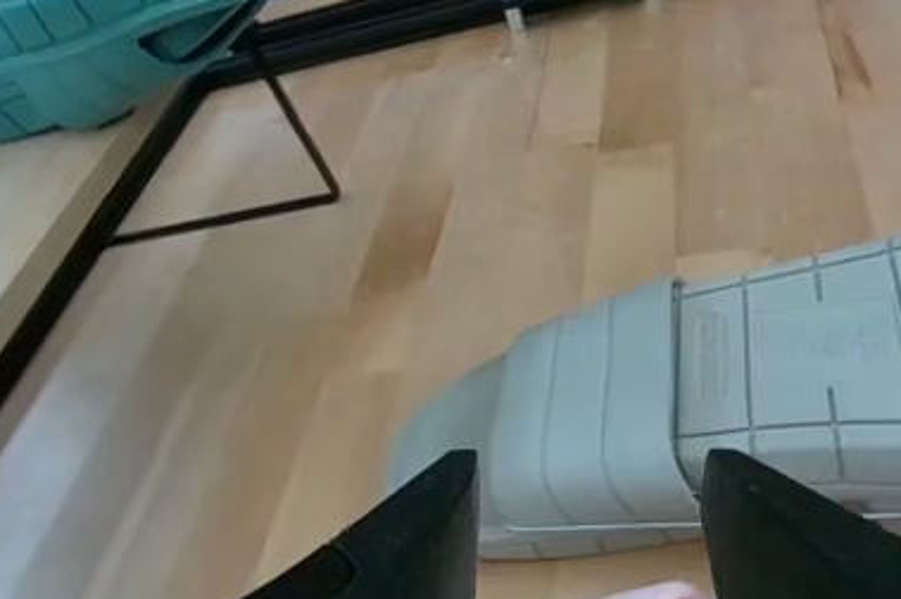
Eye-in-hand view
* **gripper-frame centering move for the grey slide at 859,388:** 11 centimetres to the right / 4 centimetres down
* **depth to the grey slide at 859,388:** 25 centimetres
